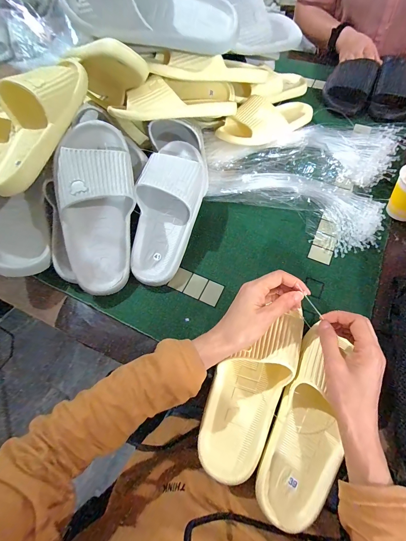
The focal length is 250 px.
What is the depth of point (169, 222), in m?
0.403
